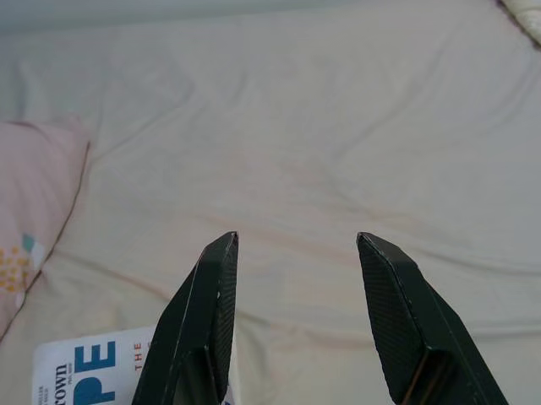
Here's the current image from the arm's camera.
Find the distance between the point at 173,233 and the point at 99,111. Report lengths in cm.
32.5
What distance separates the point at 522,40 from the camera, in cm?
71.5
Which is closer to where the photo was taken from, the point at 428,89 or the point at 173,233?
point at 173,233
